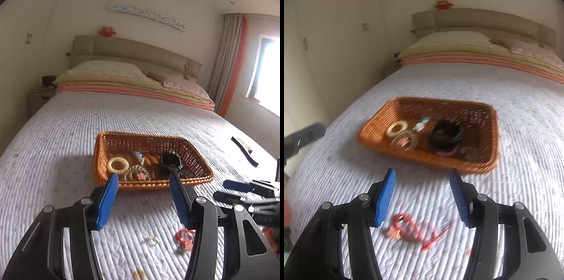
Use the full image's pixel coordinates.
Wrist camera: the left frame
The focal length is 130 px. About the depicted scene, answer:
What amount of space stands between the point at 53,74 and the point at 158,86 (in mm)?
1449

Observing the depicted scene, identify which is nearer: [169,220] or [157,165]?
[169,220]

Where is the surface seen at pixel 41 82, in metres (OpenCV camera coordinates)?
(-1.385, -0.806, 1.335)

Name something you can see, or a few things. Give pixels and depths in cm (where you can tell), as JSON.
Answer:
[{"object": "cream coiled ring", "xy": [117, 165]}, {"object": "rectangular woven wicker basket", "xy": [196, 159], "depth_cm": 36.0}, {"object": "pink star", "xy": [139, 175], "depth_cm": 28.9}, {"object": "black watch", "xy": [169, 162], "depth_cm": 34.1}, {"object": "pale blue clip", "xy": [138, 155], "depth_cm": 36.2}]

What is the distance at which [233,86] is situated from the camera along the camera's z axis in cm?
162.1

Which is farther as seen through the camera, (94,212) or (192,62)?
(192,62)

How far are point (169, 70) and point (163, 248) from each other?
1.921 m

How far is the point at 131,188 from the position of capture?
226 mm

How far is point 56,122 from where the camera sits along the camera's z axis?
0.470 m

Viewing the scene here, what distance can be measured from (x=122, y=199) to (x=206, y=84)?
244.6 cm

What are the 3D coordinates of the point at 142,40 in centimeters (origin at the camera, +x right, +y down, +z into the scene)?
(2.1, -138.2, 146.1)

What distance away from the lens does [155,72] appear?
4.716 feet

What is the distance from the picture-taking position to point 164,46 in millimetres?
1574

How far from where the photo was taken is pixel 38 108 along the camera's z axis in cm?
124.9

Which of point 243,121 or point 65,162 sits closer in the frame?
point 65,162

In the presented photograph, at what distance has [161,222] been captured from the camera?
0.228 m

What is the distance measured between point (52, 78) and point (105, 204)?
6.347 ft

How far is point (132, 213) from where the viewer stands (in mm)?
238
